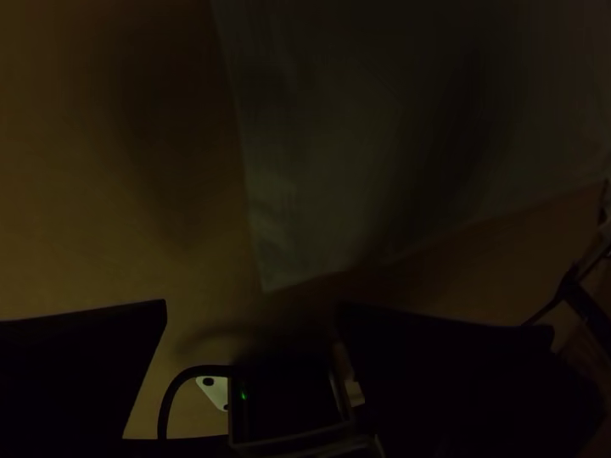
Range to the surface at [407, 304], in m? around 0.166 metres
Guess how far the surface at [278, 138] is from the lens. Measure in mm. around 108 millimetres
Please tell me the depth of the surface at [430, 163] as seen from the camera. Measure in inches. around 4.9 inches
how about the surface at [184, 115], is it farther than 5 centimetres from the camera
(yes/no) yes
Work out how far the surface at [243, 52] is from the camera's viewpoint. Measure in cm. around 9.0 centimetres
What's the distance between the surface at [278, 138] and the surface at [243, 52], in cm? around 3.6 centimetres
